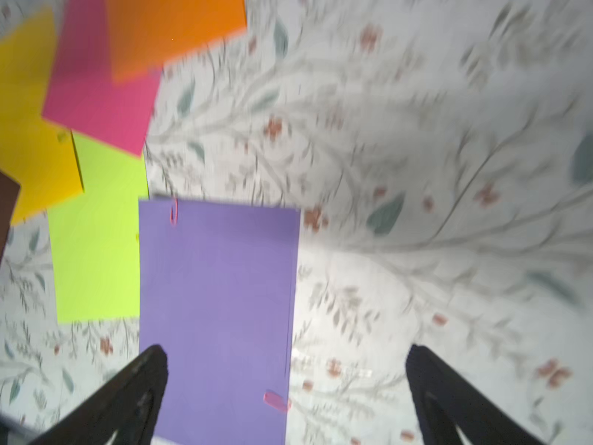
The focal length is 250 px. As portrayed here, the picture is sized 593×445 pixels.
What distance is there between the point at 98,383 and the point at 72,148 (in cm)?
23.3

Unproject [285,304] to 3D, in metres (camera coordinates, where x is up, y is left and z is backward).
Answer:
(-0.060, 0.009, -0.197)

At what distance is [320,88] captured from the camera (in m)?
0.188

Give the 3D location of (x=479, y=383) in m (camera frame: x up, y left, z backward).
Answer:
(-0.095, -0.116, -0.162)

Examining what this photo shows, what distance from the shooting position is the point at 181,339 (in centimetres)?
22.5

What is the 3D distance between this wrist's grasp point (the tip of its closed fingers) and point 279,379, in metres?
0.124

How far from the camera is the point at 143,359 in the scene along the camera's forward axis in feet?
0.270

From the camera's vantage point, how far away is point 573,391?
14.9 cm

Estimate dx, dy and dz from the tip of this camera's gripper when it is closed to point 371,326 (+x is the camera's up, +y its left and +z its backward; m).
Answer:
(-0.020, -0.055, -0.084)

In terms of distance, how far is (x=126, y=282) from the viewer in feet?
0.796

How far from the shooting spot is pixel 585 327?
0.483 feet

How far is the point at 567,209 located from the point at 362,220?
4.53 inches

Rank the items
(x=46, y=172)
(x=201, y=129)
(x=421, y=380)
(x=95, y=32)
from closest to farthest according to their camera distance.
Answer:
1. (x=421, y=380)
2. (x=201, y=129)
3. (x=95, y=32)
4. (x=46, y=172)

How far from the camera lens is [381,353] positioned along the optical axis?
17.8 centimetres

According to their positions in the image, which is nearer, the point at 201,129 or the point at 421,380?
the point at 421,380

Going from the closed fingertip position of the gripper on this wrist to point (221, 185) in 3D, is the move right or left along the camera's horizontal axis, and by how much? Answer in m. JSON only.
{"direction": "left", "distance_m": 0.063}

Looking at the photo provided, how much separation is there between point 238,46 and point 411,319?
0.783ft

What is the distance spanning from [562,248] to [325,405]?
180 mm

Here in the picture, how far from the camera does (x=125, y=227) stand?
0.795 feet

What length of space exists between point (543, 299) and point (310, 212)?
151mm

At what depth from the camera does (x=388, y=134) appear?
0.573 ft

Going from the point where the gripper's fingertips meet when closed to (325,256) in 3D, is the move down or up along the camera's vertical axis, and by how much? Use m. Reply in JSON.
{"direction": "up", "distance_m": 0.026}

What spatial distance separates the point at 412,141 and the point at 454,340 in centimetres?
12.5

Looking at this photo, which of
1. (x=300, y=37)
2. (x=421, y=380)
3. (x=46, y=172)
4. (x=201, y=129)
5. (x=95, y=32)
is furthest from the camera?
(x=46, y=172)

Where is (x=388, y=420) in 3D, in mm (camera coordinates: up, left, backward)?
(-129, -64, -177)

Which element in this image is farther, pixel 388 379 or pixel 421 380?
pixel 388 379

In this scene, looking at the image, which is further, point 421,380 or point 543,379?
point 543,379
